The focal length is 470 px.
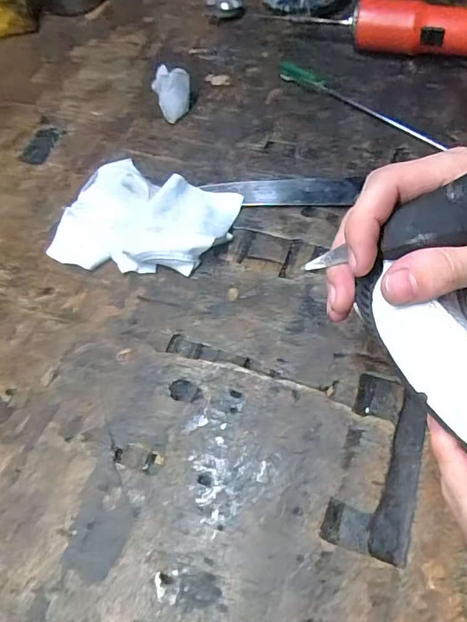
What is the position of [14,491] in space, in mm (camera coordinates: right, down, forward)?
(-131, 109, 304)

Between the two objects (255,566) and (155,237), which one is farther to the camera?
(155,237)

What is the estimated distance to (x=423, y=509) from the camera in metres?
0.26

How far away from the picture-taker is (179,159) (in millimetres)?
427

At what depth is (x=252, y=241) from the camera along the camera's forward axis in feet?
1.23

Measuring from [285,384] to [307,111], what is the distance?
27.2 cm

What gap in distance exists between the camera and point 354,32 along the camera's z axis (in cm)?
45.4

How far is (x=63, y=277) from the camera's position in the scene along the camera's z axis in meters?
0.38

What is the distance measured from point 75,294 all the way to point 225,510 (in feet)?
0.64

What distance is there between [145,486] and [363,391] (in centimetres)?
14.6

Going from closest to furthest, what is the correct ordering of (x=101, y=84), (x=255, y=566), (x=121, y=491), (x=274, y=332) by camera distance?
(x=255, y=566) < (x=121, y=491) < (x=274, y=332) < (x=101, y=84)

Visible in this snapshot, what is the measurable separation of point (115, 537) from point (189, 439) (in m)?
0.07

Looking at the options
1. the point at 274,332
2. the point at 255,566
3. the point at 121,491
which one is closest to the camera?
the point at 255,566

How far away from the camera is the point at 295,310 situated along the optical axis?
33.5cm

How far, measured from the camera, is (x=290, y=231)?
0.37 metres

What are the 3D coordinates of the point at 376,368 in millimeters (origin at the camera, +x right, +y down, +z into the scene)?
(95, 38, 303)

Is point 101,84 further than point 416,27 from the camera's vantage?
Yes

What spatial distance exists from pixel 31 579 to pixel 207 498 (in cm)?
10.4

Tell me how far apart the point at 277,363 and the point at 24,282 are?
8.19 inches

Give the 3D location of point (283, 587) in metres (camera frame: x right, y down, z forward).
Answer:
(0.028, 0.147, 0.252)

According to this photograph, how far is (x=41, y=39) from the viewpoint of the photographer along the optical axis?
55.6cm

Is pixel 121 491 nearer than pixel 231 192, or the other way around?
pixel 121 491

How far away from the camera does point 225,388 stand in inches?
12.37
